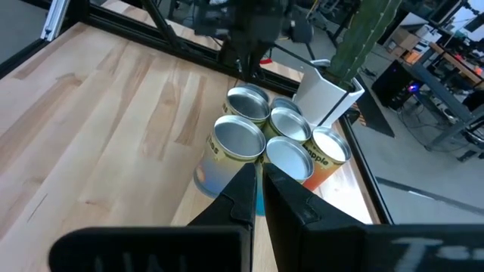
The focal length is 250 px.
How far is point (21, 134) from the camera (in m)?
0.335
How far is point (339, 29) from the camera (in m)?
4.400
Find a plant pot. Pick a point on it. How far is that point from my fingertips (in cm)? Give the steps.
Where the fingertips would meet: at (263, 177), depth ≈ 10.9 cm
Plant pot: at (320, 94), depth ≈ 54.5 cm
Ahead = object depth − fingertip depth = 54.5 − 10.9 = 43.6 cm
Right of the fingertips ≈ 16.7 cm
Down from the fingertips ≈ -10.8 cm
Total distance = √(ahead² + right² + down²) = √(43.6² + 16.7² + (-10.8)²) = 47.9 cm
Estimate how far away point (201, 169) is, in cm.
34.1
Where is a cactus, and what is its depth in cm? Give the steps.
Location: (373, 16)
Opposite edges: (346, 31), (373, 45)
Size in pixels = √((373 − 346)² + (45 − 31)²) = 30 px
Actual size ≈ 5.9 cm
Distance = focal length × actual size / size in pixels = 250 × 5.9 / 30 = 49.2 cm
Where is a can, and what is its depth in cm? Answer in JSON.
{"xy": [236, 140], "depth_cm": 29.1}
